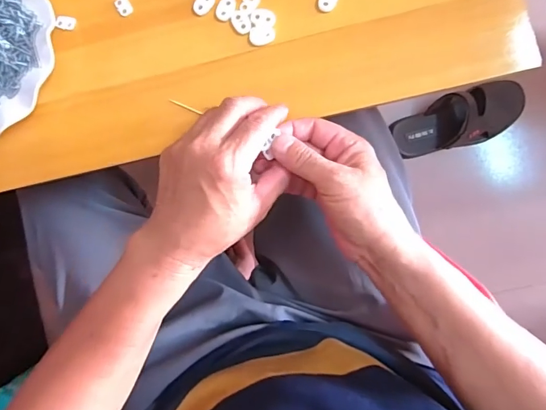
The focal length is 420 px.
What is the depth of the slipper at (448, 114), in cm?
79.2
